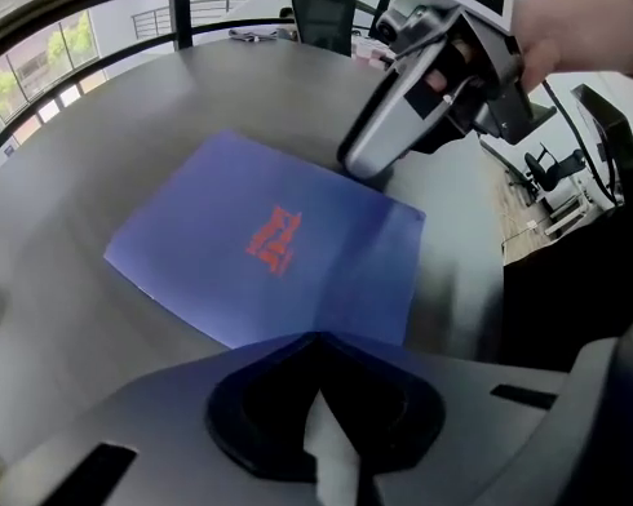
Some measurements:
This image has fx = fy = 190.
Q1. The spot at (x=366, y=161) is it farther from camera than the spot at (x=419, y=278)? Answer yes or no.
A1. No

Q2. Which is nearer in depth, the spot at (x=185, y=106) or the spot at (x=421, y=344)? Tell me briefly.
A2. The spot at (x=421, y=344) is closest.

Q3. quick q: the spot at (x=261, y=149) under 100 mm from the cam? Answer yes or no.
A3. No

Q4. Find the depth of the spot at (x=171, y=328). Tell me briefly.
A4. Around 106 mm.

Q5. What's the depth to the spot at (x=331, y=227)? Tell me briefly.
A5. Close to 140 mm.

